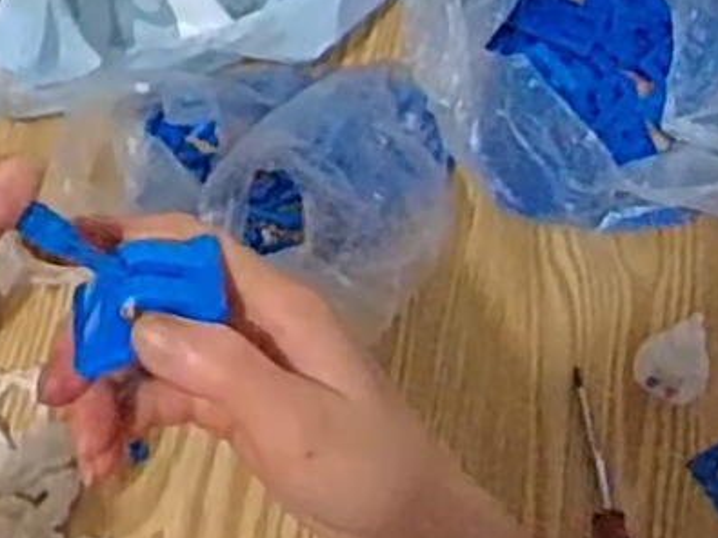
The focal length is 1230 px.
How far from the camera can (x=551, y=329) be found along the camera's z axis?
24.49 inches

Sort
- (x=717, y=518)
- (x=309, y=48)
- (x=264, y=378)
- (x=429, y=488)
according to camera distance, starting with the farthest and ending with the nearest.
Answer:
(x=309, y=48) → (x=717, y=518) → (x=429, y=488) → (x=264, y=378)

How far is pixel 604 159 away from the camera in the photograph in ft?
1.978

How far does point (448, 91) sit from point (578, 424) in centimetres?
18.0

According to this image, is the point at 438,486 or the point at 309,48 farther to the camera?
the point at 309,48

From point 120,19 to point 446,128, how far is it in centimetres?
20.3

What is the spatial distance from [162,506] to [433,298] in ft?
0.545

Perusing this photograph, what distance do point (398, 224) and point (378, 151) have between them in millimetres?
37

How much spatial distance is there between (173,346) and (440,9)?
0.339m

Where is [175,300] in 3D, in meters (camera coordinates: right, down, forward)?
(-0.049, 0.009, 0.338)

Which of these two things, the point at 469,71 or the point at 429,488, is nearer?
the point at 429,488

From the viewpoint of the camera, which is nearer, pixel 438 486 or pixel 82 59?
pixel 438 486

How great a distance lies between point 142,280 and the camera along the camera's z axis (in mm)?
339

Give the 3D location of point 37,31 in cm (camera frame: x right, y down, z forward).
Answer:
(-17.5, -12.9, 69.2)

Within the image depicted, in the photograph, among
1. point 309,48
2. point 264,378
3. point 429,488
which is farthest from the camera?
point 309,48

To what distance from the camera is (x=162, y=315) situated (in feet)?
1.077

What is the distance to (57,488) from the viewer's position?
0.583m

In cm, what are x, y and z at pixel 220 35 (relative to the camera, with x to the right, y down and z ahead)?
(-6.8, -11.5, 62.0)

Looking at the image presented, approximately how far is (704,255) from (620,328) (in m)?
0.065

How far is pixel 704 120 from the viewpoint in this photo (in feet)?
2.044

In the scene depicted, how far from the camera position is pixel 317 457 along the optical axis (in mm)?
338

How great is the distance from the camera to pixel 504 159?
0.614 m

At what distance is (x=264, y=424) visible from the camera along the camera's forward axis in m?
0.331
